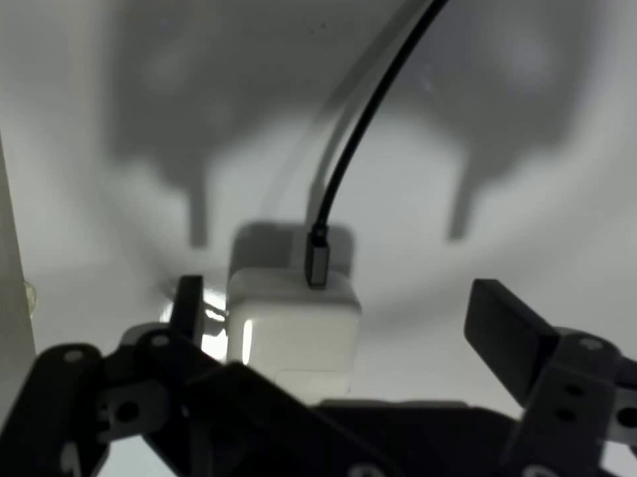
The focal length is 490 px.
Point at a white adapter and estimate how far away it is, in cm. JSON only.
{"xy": [293, 322], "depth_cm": 15.8}
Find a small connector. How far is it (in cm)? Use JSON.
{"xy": [317, 250], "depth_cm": 16.1}
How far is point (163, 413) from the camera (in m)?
0.12
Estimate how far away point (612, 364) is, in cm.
10.8
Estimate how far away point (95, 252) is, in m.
0.18
